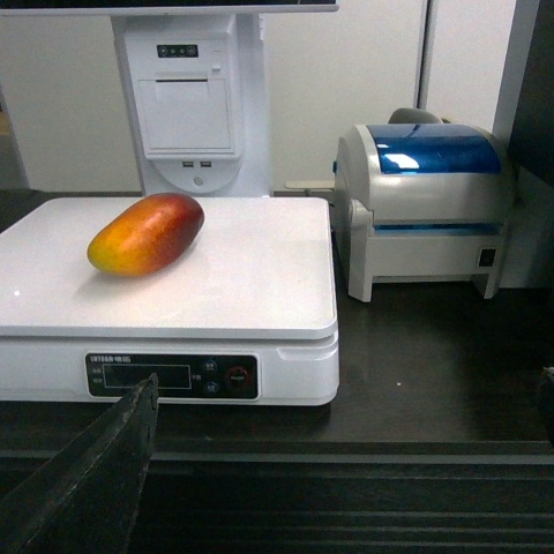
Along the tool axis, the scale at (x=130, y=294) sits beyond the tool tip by 25 cm.
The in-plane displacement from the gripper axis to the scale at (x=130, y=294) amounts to 15 cm to the left and 13 cm down.
